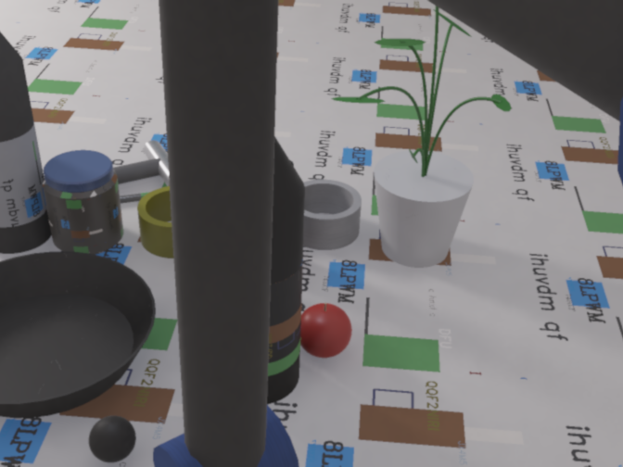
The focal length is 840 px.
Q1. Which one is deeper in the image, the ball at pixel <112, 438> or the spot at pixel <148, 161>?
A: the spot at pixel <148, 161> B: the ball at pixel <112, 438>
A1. A

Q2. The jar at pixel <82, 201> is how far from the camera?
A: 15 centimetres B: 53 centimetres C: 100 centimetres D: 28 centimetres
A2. C

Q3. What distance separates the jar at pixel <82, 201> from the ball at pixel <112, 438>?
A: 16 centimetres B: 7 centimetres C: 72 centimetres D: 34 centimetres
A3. D

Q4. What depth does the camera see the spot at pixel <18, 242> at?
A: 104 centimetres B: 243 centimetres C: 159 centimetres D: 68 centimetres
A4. A

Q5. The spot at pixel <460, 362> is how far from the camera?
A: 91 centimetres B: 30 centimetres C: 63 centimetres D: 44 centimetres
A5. A

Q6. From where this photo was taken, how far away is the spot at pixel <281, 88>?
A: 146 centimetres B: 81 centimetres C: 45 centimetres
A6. A

